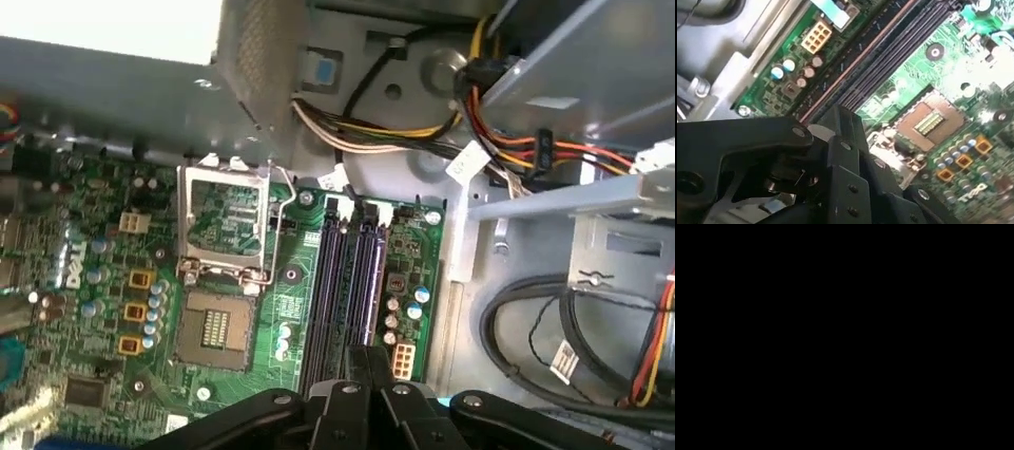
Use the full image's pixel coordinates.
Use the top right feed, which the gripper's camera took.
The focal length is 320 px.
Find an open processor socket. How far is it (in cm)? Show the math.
Pixel: (927, 120)
Opposite edges: (912, 141), (949, 102)
Size in pixels = √((949 - 912)² + (141 - 102)²) = 54 px
Physical size ≈ 3.9 cm
Depth = focal length × physical size / size in pixels = 320 × 3.9 / 54 = 23.1 cm
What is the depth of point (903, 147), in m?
0.249
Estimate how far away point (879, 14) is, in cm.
18.7
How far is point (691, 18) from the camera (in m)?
0.202
